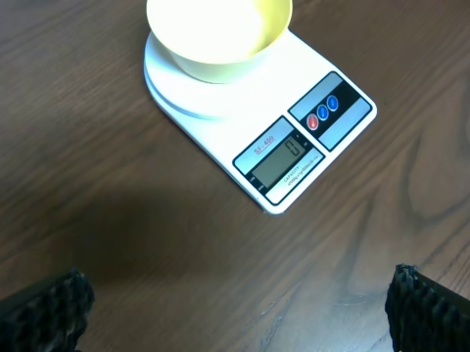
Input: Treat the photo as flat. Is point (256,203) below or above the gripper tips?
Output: Above
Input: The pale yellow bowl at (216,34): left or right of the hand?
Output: Left
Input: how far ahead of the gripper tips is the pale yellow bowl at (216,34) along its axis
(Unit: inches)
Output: 9.8 inches
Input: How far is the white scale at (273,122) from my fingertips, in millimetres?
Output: 215 millimetres
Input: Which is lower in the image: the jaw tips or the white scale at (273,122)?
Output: The jaw tips
